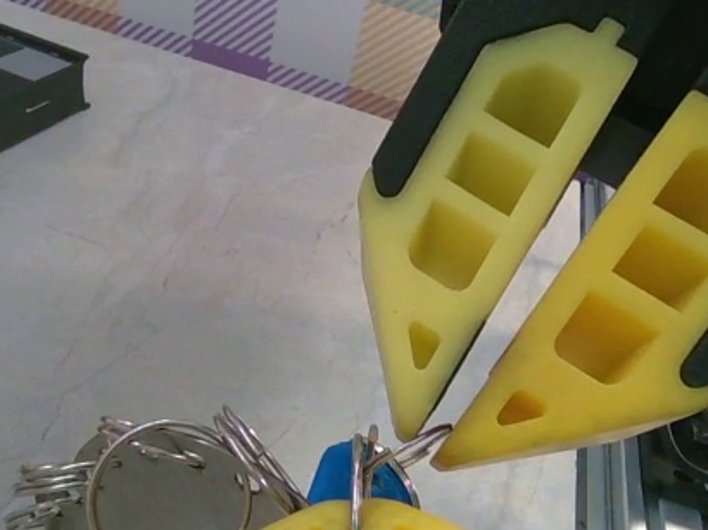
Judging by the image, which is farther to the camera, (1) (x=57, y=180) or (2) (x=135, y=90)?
(2) (x=135, y=90)

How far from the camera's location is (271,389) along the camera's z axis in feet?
1.132

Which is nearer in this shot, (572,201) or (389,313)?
(389,313)

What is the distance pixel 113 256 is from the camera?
0.400 metres

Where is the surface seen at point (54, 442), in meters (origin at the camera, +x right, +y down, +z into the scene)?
(-0.132, 0.078, 0.295)

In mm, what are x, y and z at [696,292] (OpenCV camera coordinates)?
(46, 4, 90)

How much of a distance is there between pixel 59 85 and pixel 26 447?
0.977ft

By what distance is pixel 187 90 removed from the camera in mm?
594

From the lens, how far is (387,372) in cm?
9.8

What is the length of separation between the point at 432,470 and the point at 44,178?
31.4 cm

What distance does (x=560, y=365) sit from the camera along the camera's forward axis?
0.092 metres

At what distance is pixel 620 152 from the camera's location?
139 mm

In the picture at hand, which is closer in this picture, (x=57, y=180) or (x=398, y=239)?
(x=398, y=239)

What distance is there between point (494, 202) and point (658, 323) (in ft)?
0.096

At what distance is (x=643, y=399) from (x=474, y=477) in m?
0.252

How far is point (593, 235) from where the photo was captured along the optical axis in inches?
3.66

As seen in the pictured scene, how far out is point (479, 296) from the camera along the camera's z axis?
0.312 feet
